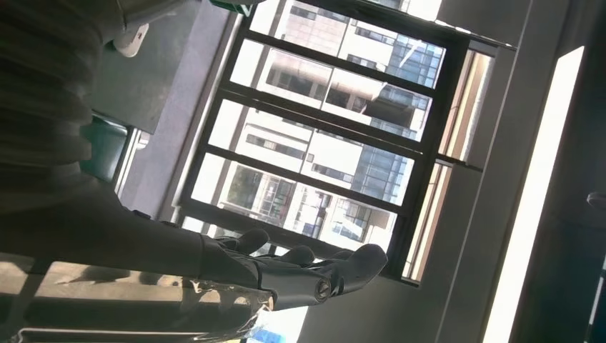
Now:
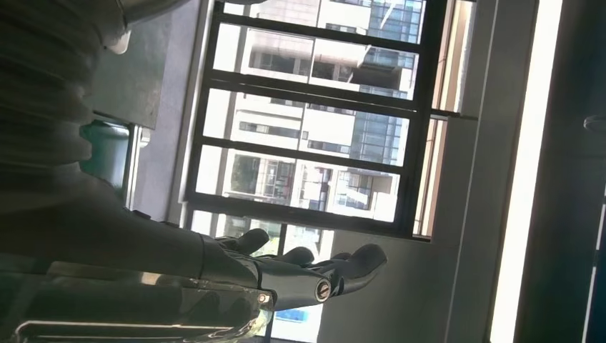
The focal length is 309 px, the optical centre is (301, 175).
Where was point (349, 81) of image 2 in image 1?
[362, 112]
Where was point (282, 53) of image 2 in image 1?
[301, 75]
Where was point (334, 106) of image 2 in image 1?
[343, 136]
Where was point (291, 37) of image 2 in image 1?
[311, 62]
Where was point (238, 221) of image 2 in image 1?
[230, 231]
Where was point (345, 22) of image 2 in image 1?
[366, 56]
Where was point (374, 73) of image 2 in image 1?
[387, 108]
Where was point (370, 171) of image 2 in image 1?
[368, 205]
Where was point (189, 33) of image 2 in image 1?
[212, 43]
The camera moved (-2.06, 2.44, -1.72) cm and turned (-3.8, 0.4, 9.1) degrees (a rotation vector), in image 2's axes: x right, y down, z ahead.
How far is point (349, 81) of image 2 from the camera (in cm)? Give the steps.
Match in image 1: (362, 112)
Lens distortion: small
Without the rotation = (362, 112) rotated by (3.8, -0.4, -9.1) degrees = (348, 82)
Parallax in x = 348 - 349 = -1 px, too small to triangulate
Depth by eye ≈ 280.8 cm
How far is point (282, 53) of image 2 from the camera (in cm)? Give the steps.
Match in image 1: (301, 75)
Lens distortion: small
Without the rotation = (301, 75) rotated by (3.8, -0.4, -9.1) degrees = (281, 53)
Parallax in x = 281 - 282 = -1 px, too small to triangulate
Depth by eye ≈ 281.8 cm
